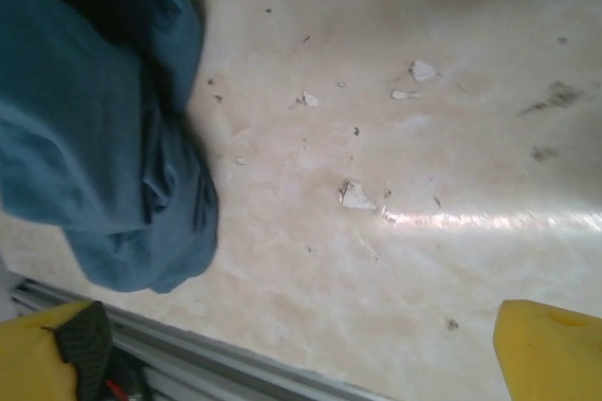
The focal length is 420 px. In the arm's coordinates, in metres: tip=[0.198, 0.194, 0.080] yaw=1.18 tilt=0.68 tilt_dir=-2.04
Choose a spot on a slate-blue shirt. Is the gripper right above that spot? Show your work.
Slate-blue shirt: at (77, 96)
Spot straight below the gripper: (431, 199)
Gap right in the image ≈ -0.117 m
Gap up in the image ≈ 0.032 m
Image right, in the arm's axes = (cos(yaw), sin(yaw)) = (cos(1.18), sin(1.18)) = (0.381, 0.925)
Image up, in the arm's axes = (-sin(yaw), cos(yaw)) = (-0.925, 0.381)
Move = gap right · image right + gap up · image up = -0.117 · (0.381, 0.925) + 0.032 · (-0.925, 0.381) = (-0.074, -0.096) m
Goal = tip + move = (0.198, 0.194) + (-0.074, -0.096) = (0.124, 0.098) m
Distance to move = √((-0.074)² + (-0.096)²) = 0.121 m
Lined up (within 0.02 m)? 0.121 ≥ 0.02, so no
